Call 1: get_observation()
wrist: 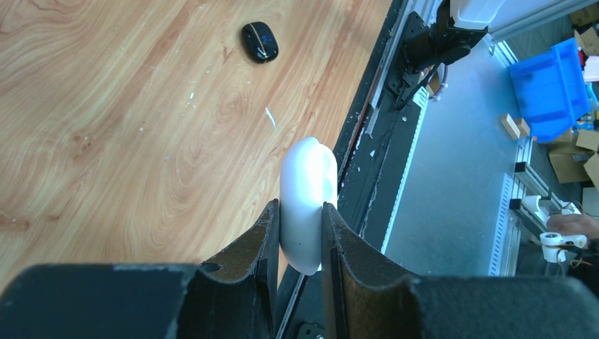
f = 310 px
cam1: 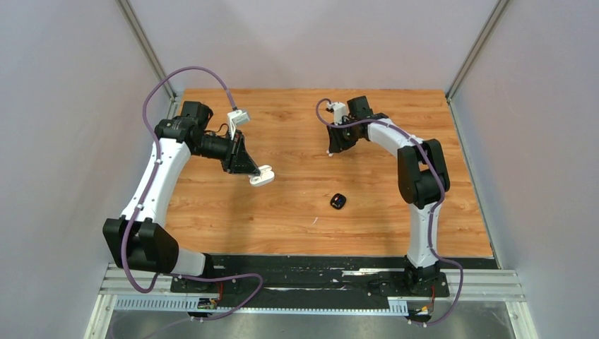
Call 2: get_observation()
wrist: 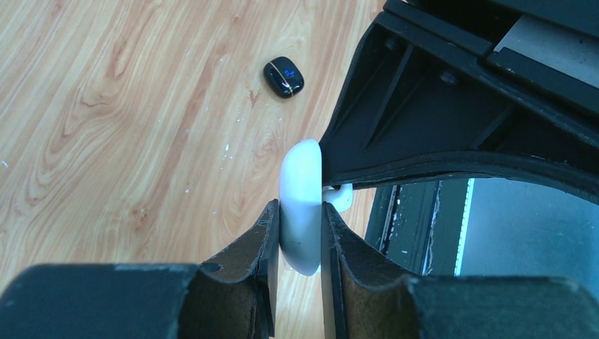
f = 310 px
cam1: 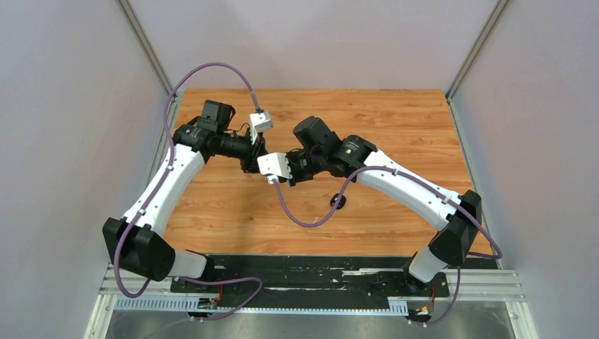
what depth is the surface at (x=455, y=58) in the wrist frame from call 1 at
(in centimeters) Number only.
51.8
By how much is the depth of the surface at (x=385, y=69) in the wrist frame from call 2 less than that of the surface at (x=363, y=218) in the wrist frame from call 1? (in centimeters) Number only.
36.6
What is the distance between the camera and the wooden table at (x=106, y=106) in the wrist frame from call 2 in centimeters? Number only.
34.2
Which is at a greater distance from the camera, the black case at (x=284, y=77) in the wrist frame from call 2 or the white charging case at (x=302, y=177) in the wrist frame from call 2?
black case
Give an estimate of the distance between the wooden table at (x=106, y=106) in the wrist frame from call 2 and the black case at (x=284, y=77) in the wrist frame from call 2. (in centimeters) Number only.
21.0
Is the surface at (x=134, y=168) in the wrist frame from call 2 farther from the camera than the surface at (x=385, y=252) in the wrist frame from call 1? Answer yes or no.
no
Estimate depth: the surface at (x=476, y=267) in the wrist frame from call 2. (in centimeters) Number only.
46.6
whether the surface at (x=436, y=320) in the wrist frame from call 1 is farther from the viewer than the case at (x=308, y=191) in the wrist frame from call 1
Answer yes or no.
no
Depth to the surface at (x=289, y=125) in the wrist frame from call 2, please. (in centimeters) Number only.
40.9
